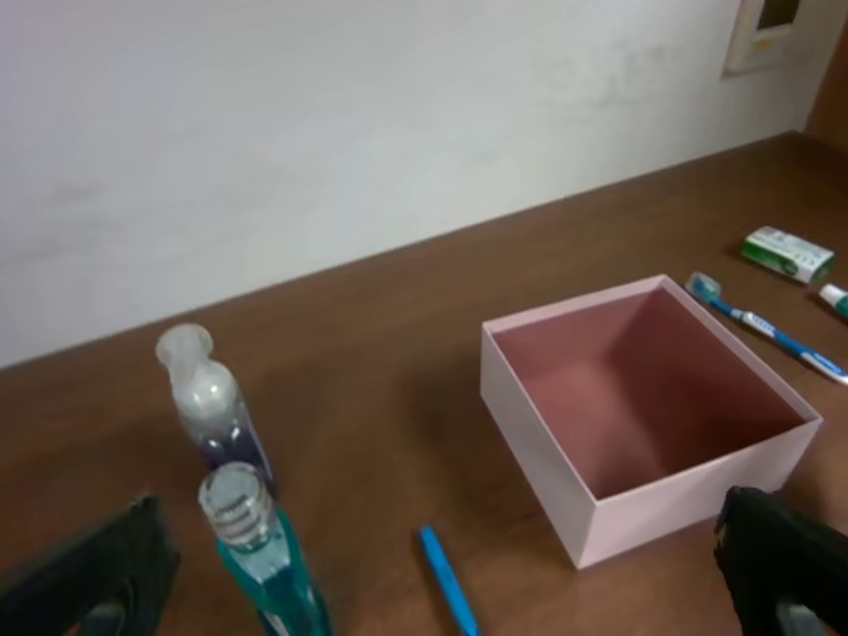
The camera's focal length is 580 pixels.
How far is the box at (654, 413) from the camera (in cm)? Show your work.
Actual size ≈ 20.9 cm
Opposite edges: (605, 290), (696, 519)
Apparent size = √((696 - 605)² + (519 - 290)²) = 246 px
Distance = focal length × actual size / apparent size = 580 × 20.9 / 246 = 49.3 cm
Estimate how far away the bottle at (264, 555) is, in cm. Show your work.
Actual size ≈ 3.8 cm
Opposite edges: (230, 570), (295, 542)
Apparent size = √((295 - 230)² + (570 - 542)²) = 71 px
Distance = focal length × actual size / apparent size = 580 × 3.8 / 71 = 31.0 cm
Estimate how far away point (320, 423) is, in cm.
53.8
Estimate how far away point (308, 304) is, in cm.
67.5
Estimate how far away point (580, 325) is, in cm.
53.8
